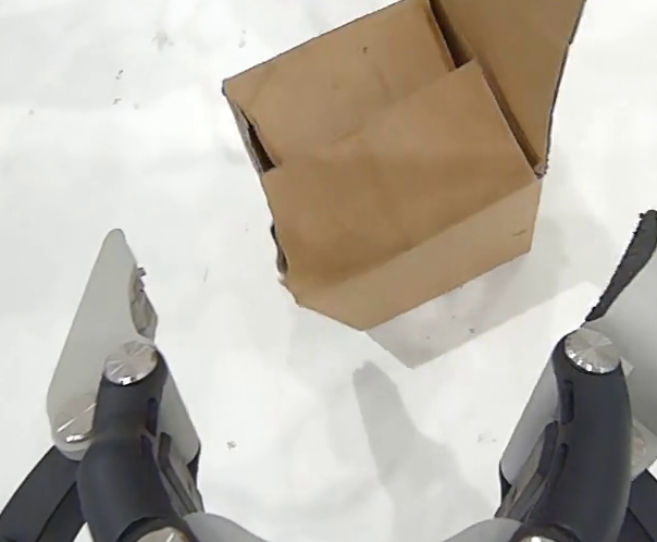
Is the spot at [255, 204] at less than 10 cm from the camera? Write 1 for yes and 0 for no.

0

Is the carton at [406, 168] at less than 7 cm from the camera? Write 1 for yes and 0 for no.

0

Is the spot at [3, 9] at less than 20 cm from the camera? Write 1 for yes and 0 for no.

0

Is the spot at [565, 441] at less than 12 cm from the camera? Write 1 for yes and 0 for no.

1

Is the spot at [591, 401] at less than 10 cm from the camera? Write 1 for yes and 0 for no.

1

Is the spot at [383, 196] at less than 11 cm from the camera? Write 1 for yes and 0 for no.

0

